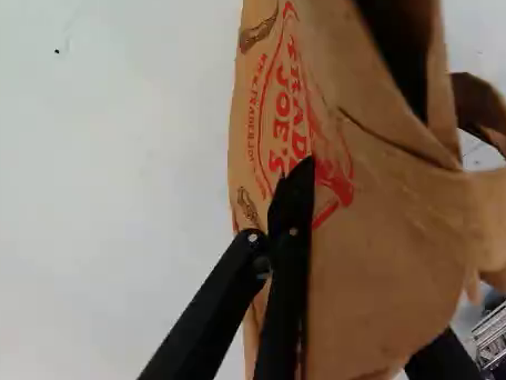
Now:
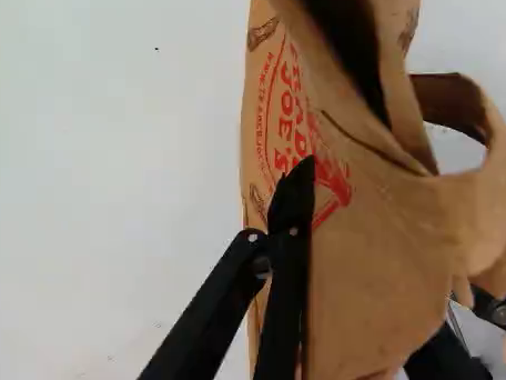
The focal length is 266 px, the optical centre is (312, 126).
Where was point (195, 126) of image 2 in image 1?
[129, 159]
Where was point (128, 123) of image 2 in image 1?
[35, 157]
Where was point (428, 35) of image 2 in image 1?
[462, 28]
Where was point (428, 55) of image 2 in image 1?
[460, 58]
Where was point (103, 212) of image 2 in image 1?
[24, 267]
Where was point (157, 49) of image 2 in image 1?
[60, 52]
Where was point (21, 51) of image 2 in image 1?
out of view
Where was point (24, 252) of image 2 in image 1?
out of view
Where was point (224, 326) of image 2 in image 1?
on the gripper
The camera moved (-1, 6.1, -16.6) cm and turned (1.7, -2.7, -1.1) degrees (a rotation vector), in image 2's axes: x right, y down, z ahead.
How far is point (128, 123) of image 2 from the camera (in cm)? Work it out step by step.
In image 1: (35, 157)
Lens distortion: too large to triangulate
Estimated depth ≈ 61.2 cm
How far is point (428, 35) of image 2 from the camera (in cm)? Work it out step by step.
In image 1: (462, 28)
Lens distortion: small
Corrected for the turn = (462, 28) rotated by (-1.7, 2.7, 1.1) degrees = (479, 37)
Parallax in x = 479 − 428 = 51 px
Pixels from centre = 479 − 312 = 167 px
Depth = (focal length × move right − pixels from centre × move ahead) / parallax = (266 × (-1) − 167 × (-16.6)) / 51 = (-266 − (-2772.2)) / 51 = 2506.2 / 51 = 49.1 cm
